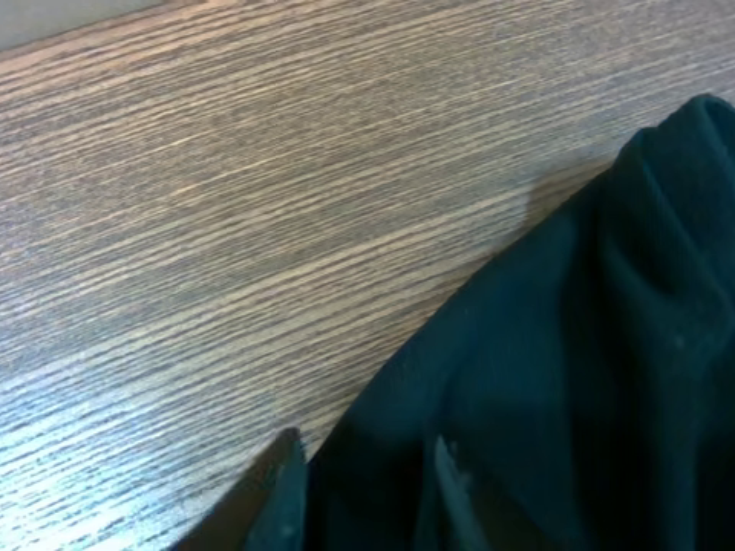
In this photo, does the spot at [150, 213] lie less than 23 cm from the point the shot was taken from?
yes
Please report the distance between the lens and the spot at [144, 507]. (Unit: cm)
roughly 11.8 cm
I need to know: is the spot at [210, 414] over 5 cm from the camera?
yes
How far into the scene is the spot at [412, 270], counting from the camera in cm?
roughly 13.7 cm
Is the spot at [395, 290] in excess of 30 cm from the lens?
no
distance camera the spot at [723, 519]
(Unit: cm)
roughly 11.4 cm
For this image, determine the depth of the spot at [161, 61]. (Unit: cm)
roughly 15.3 cm
